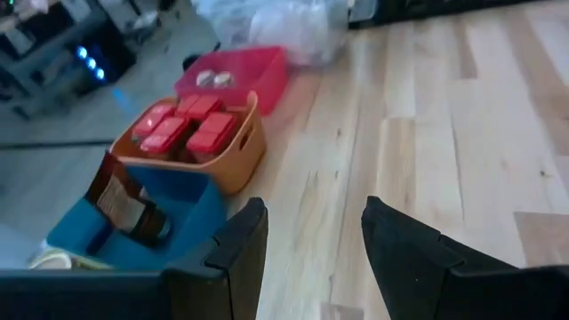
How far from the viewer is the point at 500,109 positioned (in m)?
0.371

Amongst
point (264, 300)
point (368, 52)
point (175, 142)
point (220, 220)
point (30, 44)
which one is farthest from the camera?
point (30, 44)

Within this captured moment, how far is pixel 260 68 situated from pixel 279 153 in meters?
0.223

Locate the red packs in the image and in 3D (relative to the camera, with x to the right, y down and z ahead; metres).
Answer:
[212,133], at (-0.095, -0.037, 0.367)

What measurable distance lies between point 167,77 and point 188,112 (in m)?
2.889

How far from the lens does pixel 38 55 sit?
2.899 metres

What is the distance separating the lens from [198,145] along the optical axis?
35.7cm

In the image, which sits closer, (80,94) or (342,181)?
(342,181)

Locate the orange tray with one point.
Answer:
(233, 158)

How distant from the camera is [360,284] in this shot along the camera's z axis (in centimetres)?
27.5

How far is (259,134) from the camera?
1.389ft

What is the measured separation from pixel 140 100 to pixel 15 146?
52.35 inches

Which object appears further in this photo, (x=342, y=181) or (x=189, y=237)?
(x=342, y=181)

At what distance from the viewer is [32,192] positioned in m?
2.149

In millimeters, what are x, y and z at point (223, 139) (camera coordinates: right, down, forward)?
(-79, -30, 362)

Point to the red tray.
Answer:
[262,75]

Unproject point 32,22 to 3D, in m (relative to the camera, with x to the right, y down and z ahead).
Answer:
(-2.567, -1.416, 2.884)

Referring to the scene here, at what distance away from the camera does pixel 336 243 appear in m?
0.310

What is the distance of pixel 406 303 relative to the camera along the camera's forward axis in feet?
0.241

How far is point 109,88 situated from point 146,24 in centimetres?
132.5
